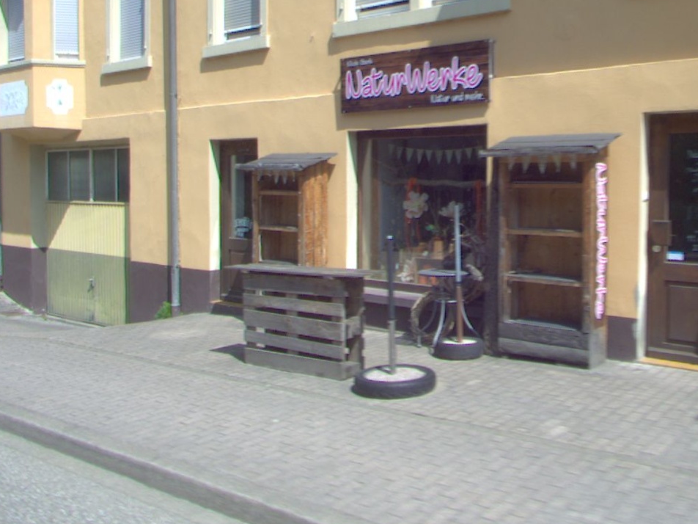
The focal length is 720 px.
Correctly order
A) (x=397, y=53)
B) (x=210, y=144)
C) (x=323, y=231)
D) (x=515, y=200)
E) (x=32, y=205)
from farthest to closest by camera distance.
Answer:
(x=32, y=205)
(x=210, y=144)
(x=323, y=231)
(x=397, y=53)
(x=515, y=200)

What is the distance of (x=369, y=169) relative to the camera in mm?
8577

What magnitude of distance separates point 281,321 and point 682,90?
3858mm

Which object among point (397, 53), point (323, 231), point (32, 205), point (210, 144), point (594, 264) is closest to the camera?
point (594, 264)

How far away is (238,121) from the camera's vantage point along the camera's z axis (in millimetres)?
9470

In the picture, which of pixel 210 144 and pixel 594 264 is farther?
pixel 210 144

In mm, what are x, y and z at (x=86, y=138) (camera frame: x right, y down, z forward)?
(-4181, -1936, 12089)

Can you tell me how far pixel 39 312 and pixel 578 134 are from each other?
35.1ft

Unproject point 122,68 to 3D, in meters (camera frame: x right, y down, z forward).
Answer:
(-3.41, -2.84, 11.26)

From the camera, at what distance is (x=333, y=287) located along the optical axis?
5925 mm

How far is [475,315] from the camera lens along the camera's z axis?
7049mm

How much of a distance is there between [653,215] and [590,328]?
1.14 metres

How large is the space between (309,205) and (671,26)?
13.8 ft

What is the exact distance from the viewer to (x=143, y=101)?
433 inches

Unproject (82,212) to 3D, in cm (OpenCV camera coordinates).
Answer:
(-447, -83, 1284)

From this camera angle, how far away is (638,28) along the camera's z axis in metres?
5.84

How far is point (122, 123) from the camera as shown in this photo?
37.2 ft

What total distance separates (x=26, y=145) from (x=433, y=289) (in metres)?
9.10

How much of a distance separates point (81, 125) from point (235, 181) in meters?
3.44

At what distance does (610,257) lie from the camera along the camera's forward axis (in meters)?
6.09

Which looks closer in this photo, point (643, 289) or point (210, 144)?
point (643, 289)

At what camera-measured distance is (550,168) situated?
250 inches

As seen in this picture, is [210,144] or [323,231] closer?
[323,231]
